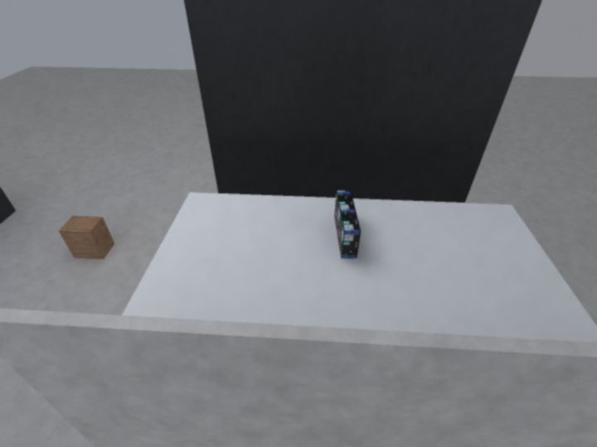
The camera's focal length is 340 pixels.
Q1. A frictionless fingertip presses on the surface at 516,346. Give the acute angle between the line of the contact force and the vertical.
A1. 0°

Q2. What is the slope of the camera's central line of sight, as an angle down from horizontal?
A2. 39°

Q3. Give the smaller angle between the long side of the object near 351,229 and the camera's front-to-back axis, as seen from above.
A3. 1°

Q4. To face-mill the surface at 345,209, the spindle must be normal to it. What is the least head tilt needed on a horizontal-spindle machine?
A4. 90°

